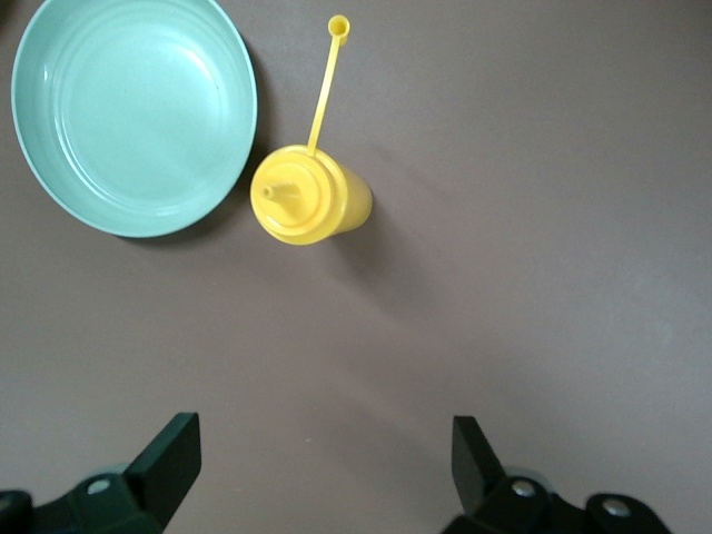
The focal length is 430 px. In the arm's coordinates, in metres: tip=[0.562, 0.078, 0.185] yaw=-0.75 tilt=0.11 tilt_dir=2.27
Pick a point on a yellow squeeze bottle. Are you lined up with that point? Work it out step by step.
Yellow squeeze bottle: pixel (307, 199)
Where the gripper would land: (369, 318)
Offset right in the picture ≈ -0.014 m
Offset up in the picture ≈ 0.087 m
Picture right, in the arm's axes = (cos(yaw), sin(yaw)) = (cos(-0.75), sin(-0.75)) = (0.732, -0.682)
Picture up, in the arm's axes = (-sin(yaw), cos(yaw)) = (0.682, 0.732)
Move = offset right × picture right + offset up × picture up = -0.014 × (0.732, -0.682) + 0.087 × (0.682, 0.732) = (0.049, 0.073) m
New position = tip + move = (0.562, 0.078) + (0.049, 0.073) = (0.611, 0.151) m
Distance to move = √(0.049² + 0.073²) = 0.088 m
Lined up (within 0.02 m)? 0.088 ≥ 0.02, so no
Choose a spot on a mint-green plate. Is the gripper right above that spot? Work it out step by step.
Mint-green plate: pixel (135, 94)
Where the gripper would land: (369, 318)
Offset right in the picture ≈ -0.187 m
Offset up in the picture ≈ 0.184 m
Picture right, in the arm's axes = (cos(yaw), sin(yaw)) = (cos(-0.75), sin(-0.75)) = (0.732, -0.682)
Picture up, in the arm's axes = (-sin(yaw), cos(yaw)) = (0.682, 0.732)
Move = offset right × picture right + offset up × picture up = -0.187 × (0.732, -0.682) + 0.184 × (0.682, 0.732) = (-0.011, 0.262) m
New position = tip + move = (0.562, 0.078) + (-0.011, 0.262) = (0.551, 0.340) m
Distance to move = √((-0.011)² + 0.262²) = 0.262 m
Lined up (within 0.02 m)? 0.262 ≥ 0.02, so no
